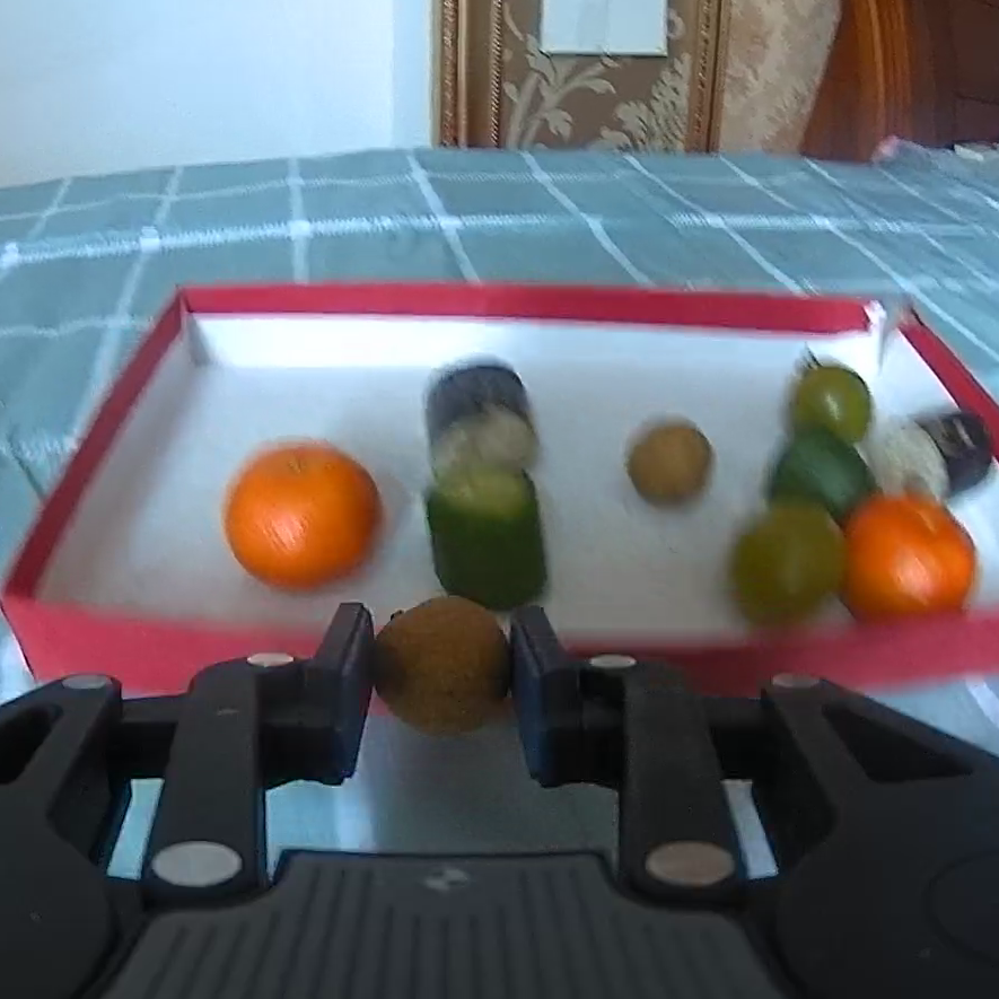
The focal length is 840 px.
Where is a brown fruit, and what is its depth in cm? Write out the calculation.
Pixel: (439, 654)
Opposite edges: (441, 597), (441, 734)
Apparent span = 734 - 597 = 137 px
Real span ≈ 2.5 cm
Distance = focal length · real span / apparent span = 840 · 2.5 / 137 = 15.3 cm
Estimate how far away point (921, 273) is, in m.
0.48
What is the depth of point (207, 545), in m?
0.25
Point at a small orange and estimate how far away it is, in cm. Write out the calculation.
Pixel: (300, 511)
Opposite edges: (224, 515), (379, 515)
Apparent span = 379 - 224 = 155 px
Real span ≈ 4.3 cm
Distance = focal length · real span / apparent span = 840 · 4.3 / 155 = 23.3 cm
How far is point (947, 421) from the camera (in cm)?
26.0
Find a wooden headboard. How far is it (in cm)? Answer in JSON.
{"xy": [960, 37], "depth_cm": 108.6}
